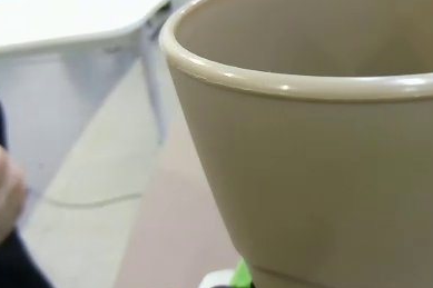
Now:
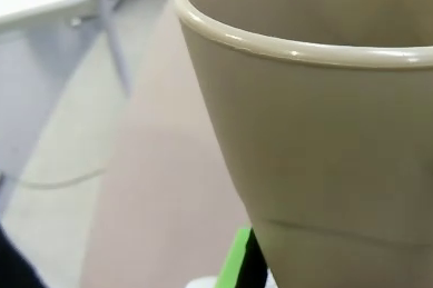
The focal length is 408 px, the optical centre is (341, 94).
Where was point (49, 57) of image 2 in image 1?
[83, 79]
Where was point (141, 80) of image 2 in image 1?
[177, 125]
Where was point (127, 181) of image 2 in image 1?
[158, 223]
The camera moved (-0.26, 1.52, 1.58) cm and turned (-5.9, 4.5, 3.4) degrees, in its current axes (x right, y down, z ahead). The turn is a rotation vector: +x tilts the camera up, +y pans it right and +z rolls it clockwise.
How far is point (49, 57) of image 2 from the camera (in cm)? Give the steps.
Same point in image 1: (83, 79)
Lens distortion: too large to triangulate
Estimated depth: about 217.3 cm
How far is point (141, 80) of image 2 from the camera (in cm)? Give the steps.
Same point in image 1: (177, 125)
Lens distortion: too large to triangulate
Estimated depth: about 34.5 cm
